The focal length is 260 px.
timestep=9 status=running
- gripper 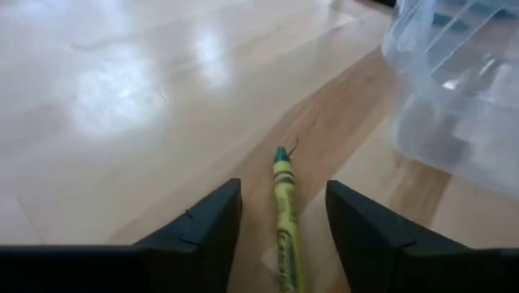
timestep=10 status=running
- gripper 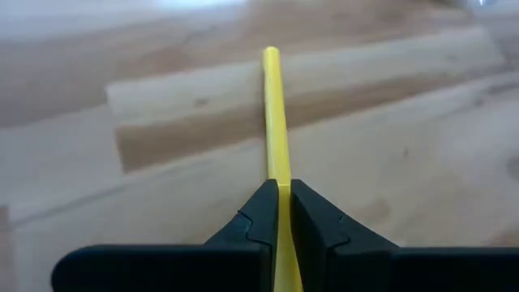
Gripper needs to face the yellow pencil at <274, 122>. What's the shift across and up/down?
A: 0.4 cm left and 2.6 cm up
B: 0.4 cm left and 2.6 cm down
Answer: A
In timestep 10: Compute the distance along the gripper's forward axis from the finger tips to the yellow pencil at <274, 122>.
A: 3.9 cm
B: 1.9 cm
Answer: B
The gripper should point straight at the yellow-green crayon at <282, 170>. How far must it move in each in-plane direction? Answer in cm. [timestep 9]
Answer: 0.1 cm left and 0.9 cm up
